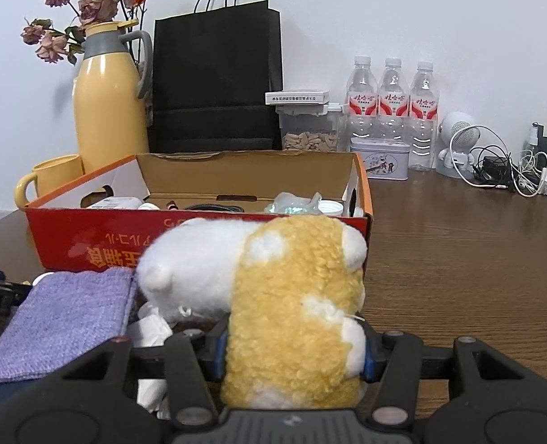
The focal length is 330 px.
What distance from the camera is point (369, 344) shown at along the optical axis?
9.8 centimetres

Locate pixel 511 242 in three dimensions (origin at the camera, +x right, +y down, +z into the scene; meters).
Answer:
(0.280, 0.021, 0.321)

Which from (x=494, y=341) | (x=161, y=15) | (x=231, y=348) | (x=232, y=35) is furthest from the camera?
(x=161, y=15)

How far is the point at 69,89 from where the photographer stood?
767mm

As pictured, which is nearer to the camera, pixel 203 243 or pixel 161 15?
pixel 203 243

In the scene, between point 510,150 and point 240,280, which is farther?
point 510,150

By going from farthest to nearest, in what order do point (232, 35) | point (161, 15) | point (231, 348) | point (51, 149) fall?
1. point (51, 149)
2. point (161, 15)
3. point (232, 35)
4. point (231, 348)

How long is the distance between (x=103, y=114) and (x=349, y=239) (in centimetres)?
52.5

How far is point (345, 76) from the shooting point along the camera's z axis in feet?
2.058

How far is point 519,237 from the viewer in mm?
332

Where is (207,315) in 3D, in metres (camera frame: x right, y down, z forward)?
(-0.029, 0.041, 0.140)

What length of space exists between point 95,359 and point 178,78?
629 mm

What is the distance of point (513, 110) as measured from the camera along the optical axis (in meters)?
0.557

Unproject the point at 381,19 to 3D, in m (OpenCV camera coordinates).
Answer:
(0.210, -0.417, 0.562)

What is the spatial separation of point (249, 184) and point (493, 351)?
40.2cm

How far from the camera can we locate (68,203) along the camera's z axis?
0.330m

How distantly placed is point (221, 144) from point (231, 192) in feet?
0.636

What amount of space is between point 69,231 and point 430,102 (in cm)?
61.7

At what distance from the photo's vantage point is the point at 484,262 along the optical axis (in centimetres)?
28.4

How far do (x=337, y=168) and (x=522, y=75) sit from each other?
1.735ft

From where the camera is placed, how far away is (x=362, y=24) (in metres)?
0.576

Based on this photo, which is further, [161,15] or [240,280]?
[161,15]

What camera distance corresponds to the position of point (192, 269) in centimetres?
13.7
